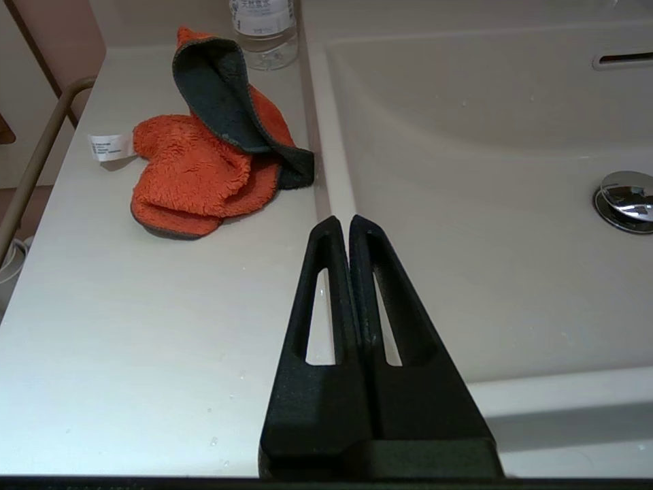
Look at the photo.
Depth estimate for the surface at (27, 418), please. Give it in millimeters. Return JSON.
Answer: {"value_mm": 239}
Depth estimate for the surface at (30, 58), please. Give it in millimeters. Return JSON.
Answer: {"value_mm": 539}
Depth estimate for the surface at (234, 274), please. Give it in millimeters. Return JSON.
Answer: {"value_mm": 303}
Depth estimate for the surface at (486, 309), please. Give it in millimeters. Return JSON.
Answer: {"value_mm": 337}
Depth estimate for the surface at (536, 148), please. Give it in millimeters. Return JSON.
Answer: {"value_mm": 456}
